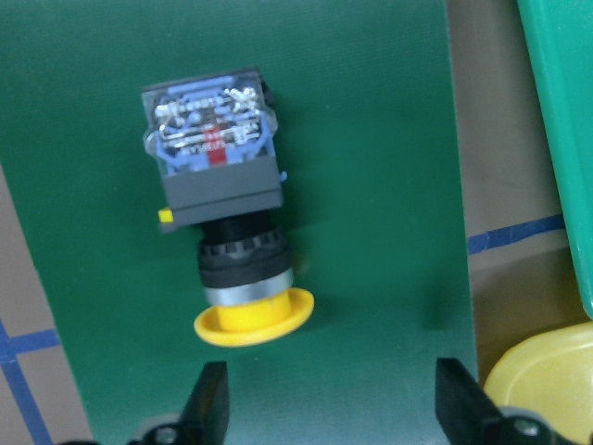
Prompt: Okay, point (469, 137) versus point (523, 425): which one's closer to the camera?
Response: Point (523, 425)

Prompt: For point (27, 269) and point (433, 100), how much farther from the camera is the first? No need to be exact. Write numbers in words.
Response: Eight centimetres

Prompt: Estimate how far from the lens point (535, 355) is. No need to be exact. Write numbers in words.
Response: Twenty-one centimetres

